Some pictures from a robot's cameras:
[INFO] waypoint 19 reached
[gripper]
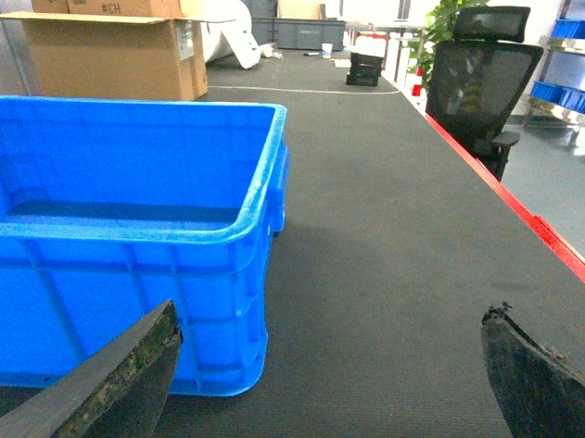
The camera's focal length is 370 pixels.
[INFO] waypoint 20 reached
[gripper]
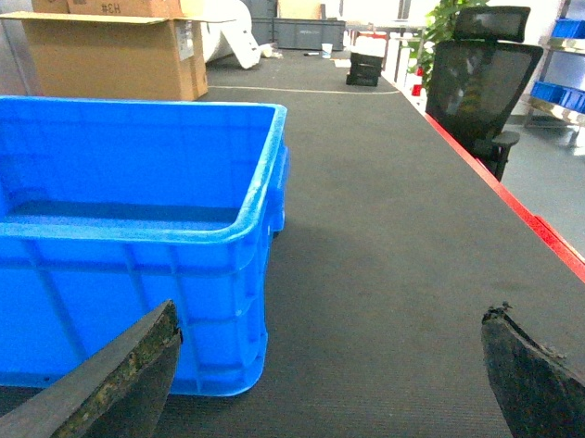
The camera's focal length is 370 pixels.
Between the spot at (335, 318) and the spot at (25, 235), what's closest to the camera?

The spot at (25, 235).

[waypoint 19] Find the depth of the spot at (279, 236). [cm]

Approximately 53.3 centimeters.

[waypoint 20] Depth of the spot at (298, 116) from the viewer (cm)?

Approximately 113.3 centimeters.

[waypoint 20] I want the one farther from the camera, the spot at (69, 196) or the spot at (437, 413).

The spot at (69, 196).

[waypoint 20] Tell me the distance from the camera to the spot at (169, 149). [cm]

Approximately 53.1 centimeters.

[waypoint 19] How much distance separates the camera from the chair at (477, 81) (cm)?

Approximately 187.6 centimeters.

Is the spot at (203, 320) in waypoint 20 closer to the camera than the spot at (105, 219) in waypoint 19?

Yes.

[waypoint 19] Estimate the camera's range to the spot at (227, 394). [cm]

Approximately 30.5 centimeters.

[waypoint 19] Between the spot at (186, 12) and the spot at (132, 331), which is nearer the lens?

The spot at (132, 331).

